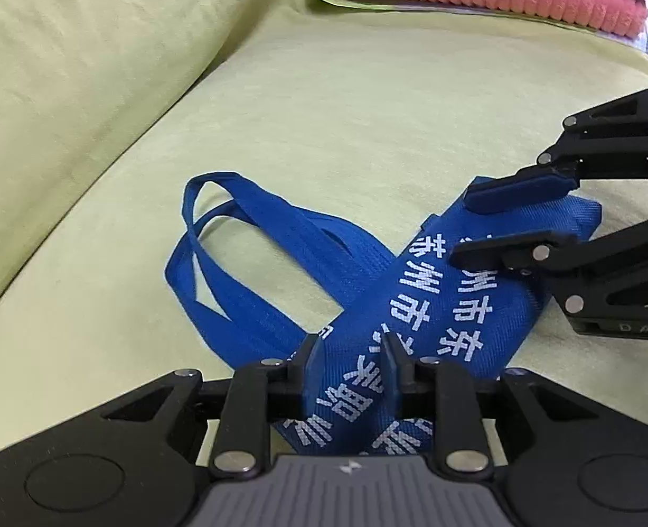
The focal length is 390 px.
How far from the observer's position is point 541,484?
50mm

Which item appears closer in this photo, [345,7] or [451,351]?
[451,351]

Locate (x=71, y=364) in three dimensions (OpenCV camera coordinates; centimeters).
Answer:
(-20.1, 7.9, 26.0)

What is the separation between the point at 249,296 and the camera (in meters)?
0.228

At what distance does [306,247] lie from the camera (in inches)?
9.65

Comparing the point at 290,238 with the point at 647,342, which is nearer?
the point at 647,342

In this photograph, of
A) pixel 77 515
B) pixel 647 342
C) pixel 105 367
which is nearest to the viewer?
pixel 77 515

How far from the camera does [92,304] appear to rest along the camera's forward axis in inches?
11.58

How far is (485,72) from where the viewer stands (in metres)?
0.364

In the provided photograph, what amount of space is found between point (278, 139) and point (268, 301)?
0.602 feet

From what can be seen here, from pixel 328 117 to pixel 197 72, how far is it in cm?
30.4

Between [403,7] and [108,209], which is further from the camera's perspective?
[403,7]

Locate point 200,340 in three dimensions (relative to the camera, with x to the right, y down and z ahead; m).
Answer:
(-0.078, 0.048, 0.238)

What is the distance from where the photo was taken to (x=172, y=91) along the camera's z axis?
1.679ft

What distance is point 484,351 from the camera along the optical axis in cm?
16.8

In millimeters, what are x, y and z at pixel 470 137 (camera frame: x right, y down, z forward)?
(119, -103, 297)

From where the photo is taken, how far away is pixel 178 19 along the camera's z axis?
1.520 ft

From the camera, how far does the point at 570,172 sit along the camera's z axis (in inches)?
6.36

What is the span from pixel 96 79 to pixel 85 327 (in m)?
0.336

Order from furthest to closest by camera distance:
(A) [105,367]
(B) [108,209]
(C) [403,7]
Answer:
(C) [403,7]
(B) [108,209]
(A) [105,367]

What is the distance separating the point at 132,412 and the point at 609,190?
306 millimetres

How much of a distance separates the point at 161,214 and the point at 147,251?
1.71 inches

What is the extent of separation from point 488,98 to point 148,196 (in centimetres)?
34.5
